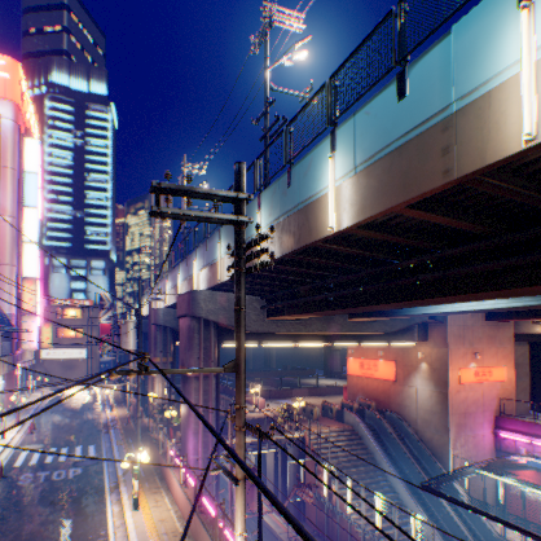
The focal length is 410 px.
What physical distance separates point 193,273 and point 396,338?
14438 millimetres

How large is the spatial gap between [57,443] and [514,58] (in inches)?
1185

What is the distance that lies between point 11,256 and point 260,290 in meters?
28.7

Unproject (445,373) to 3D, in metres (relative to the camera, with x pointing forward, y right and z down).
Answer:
(27.42, 11.94, 7.07)

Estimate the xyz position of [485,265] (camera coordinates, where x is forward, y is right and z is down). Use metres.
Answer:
(9.93, 5.13, -0.06)

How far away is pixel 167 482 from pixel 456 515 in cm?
1727

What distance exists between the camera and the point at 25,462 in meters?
21.9

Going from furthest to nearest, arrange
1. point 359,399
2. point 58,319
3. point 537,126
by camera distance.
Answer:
point 58,319, point 359,399, point 537,126

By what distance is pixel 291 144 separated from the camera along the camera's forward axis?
1324 cm

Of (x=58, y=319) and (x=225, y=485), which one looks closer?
(x=225, y=485)

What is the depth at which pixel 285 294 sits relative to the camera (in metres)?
20.4

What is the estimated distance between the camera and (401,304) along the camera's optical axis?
46.4 ft

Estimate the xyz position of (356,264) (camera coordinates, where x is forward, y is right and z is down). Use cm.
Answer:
(1449, 299, -13)

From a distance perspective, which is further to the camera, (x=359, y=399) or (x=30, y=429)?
(x=359, y=399)

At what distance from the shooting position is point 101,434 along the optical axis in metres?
28.6

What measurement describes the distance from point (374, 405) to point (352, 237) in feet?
83.9

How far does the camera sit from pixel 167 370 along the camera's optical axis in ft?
23.0

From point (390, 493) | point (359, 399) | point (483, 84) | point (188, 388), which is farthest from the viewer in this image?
point (359, 399)

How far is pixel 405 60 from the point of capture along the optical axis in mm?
8546

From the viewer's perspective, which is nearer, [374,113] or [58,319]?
[374,113]

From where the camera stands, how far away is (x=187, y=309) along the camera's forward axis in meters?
22.4

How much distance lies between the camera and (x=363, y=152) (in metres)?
9.59

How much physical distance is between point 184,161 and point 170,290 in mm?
9745
